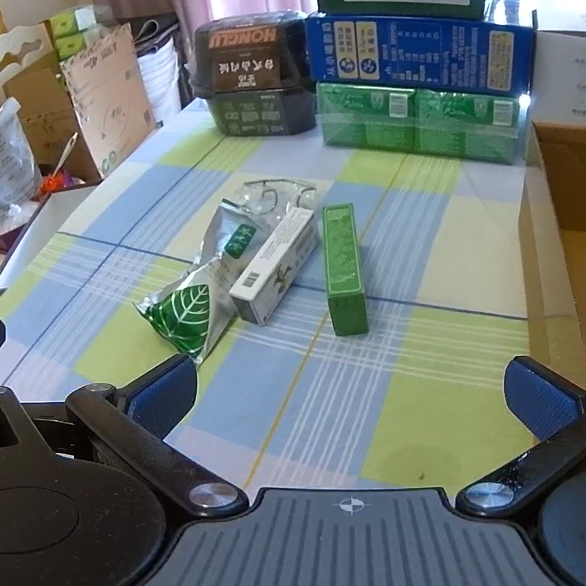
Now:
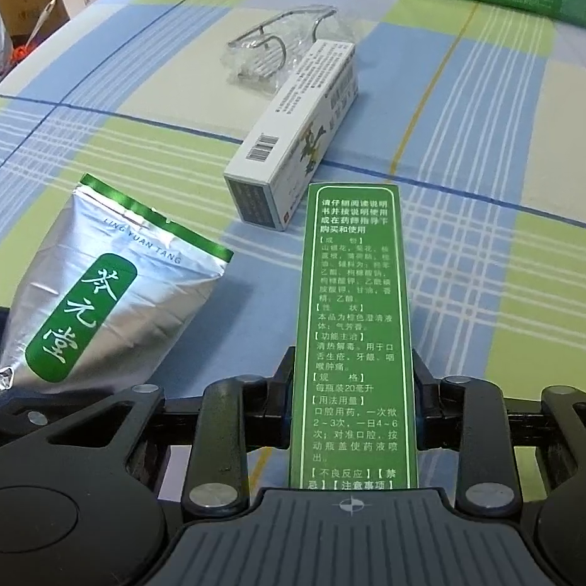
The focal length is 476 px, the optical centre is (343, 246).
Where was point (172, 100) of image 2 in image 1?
[200, 246]
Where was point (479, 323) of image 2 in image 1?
[383, 370]
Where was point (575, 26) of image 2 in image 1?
[478, 161]
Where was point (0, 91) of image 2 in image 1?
[65, 230]
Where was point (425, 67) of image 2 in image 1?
[363, 215]
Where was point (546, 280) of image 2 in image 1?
[427, 344]
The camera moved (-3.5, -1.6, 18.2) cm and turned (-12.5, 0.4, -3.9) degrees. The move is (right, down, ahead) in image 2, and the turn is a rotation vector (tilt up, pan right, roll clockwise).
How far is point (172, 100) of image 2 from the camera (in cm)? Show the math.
In image 1: (200, 246)
Lens distortion: too large to triangulate
Estimated depth ≈ 31.9 cm
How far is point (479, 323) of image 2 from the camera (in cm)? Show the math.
In image 1: (383, 370)
Lens distortion: small
With the camera's turn undone = (383, 370) rotated by (12.5, -0.4, 3.9) degrees = (374, 266)
Disparity in x = 374 - 479 = -105 px
Pixels from centre = 374 - 343 = 31 px
Depth = (focal length × move right - pixels from centre × move ahead) / disparity = (476 × (-3.5) - 31 × 18.2) / (-105) = (-1666 - 564.2) / (-105) = -2230.2 / (-105) = 21.2 cm
